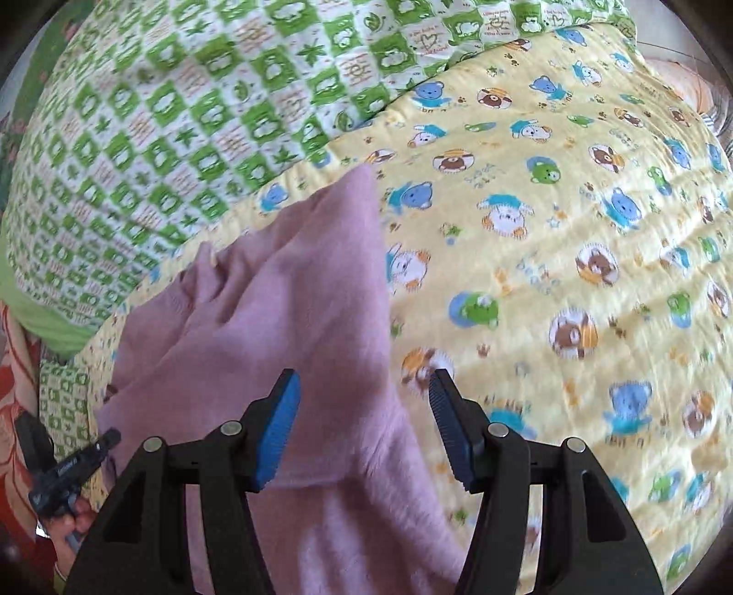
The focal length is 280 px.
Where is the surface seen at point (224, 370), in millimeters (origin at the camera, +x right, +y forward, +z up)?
(-103, 183, -51)

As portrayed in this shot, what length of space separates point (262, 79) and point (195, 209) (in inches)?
7.36

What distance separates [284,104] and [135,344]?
1.071 ft

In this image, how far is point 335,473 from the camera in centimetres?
13.7

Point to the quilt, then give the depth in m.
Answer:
(161, 114), 0.189 m

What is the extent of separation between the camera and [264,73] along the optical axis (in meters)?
0.193

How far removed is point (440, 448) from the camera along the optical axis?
0.146 meters

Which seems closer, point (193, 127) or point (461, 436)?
point (461, 436)

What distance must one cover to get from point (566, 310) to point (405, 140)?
0.202 metres

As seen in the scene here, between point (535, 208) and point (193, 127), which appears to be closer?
point (535, 208)

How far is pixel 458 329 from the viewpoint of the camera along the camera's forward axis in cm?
16.1

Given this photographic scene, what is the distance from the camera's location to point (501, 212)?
0.165 m

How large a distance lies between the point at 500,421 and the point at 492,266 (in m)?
0.092

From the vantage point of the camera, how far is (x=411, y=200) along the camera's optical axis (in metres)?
0.203

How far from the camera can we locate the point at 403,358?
174 mm

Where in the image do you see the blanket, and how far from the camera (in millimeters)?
[549,229], 149 millimeters

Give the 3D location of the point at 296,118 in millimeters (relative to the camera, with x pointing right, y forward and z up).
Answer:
(-72, 241, 189)

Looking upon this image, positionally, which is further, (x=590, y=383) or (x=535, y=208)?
(x=535, y=208)

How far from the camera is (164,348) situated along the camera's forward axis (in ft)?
0.792
